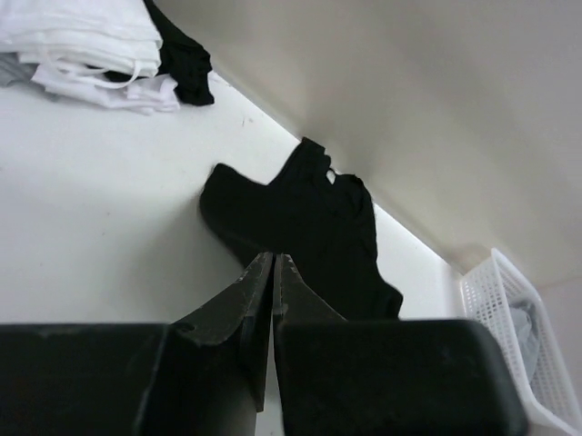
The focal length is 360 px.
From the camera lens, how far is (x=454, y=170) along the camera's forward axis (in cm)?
69.8

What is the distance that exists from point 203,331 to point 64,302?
303 millimetres

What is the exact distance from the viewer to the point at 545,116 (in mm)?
581

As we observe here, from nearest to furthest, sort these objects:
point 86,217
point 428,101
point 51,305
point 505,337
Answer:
point 51,305 → point 86,217 → point 428,101 → point 505,337

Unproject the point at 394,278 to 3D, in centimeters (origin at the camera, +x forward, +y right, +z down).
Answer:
(67.5, 21.0, 10.5)

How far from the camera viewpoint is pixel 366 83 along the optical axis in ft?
1.97

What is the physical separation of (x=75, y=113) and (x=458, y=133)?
603 millimetres

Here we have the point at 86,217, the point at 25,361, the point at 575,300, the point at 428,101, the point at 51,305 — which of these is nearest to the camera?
the point at 25,361

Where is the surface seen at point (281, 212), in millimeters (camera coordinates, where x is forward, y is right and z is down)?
(542, -4, -17)

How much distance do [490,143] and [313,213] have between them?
13.94 inches

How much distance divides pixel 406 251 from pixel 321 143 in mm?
290

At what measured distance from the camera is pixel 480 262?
2.736ft

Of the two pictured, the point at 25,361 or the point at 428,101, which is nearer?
the point at 25,361

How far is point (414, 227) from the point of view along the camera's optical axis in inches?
32.10

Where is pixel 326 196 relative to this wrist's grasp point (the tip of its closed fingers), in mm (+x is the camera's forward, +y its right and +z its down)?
(489, 81, -64)

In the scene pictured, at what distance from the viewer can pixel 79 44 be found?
36.8 centimetres

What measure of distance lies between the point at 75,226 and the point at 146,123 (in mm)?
174

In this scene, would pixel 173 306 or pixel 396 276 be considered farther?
pixel 396 276

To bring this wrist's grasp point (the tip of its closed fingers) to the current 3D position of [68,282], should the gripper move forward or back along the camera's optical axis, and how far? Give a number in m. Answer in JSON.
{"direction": "forward", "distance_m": 0.171}

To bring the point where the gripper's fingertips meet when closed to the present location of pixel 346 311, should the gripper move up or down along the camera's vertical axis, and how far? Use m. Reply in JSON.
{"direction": "down", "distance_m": 0.118}

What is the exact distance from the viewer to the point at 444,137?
0.65 meters

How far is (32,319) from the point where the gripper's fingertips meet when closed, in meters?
0.26

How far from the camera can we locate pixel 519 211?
2.437ft

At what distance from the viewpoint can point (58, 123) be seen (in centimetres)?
37.8

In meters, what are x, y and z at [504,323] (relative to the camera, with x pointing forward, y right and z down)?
(0.698, 0.438, 0.201)

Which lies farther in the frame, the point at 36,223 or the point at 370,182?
the point at 370,182

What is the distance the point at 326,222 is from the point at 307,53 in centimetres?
28.2
